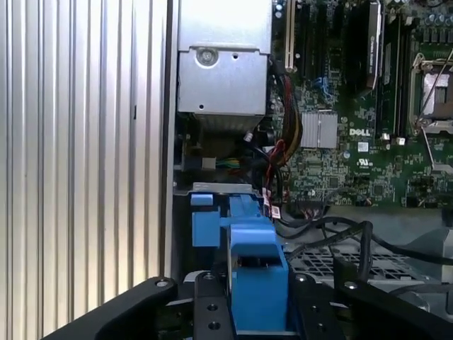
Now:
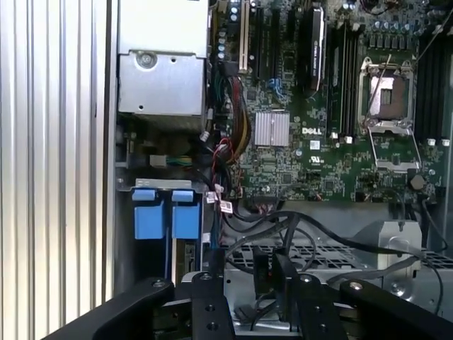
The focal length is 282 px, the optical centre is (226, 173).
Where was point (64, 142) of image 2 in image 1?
[104, 145]
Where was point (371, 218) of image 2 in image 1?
[424, 225]
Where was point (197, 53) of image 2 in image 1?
[260, 49]
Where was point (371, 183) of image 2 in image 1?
[423, 188]
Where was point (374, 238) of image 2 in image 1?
[436, 247]
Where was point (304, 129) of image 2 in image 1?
[351, 130]
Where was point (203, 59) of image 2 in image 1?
[266, 55]
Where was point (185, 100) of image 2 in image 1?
[247, 99]
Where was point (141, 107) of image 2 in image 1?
[201, 106]
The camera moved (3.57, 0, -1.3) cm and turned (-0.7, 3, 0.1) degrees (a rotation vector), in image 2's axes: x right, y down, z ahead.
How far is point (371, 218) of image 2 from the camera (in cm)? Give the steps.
In image 1: (424, 225)
Lens distortion: small
With the camera's turn undone = (424, 225) rotated by (0.7, -3, -0.1) degrees = (402, 219)
Disparity in x = 402 - 371 = 31 px
Pixels from centre = 402 - 226 = 176 px
Depth = (focal length * move right - pixels from centre * move ahead) / disparity = (282 * 3.57 - 176 * (-1.3)) / 31 = (1006.74 - (-228.8)) / 31 = 1235.54 / 31 = 39.9 cm
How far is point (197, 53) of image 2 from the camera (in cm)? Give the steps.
In image 1: (260, 49)
Lens distortion: small
With the camera's turn undone = (260, 49) rotated by (0.7, -3, -0.1) degrees = (245, 45)
Disparity in x = 245 - 197 = 48 px
Pixels from centre = 245 - 226 = 19 px
Depth = (focal length * move right - pixels from centre * move ahead) / disparity = (282 * 3.57 - 19 * (-1.3)) / 48 = (1006.74 - (-24.7)) / 48 = 1031.44 / 48 = 21.5 cm
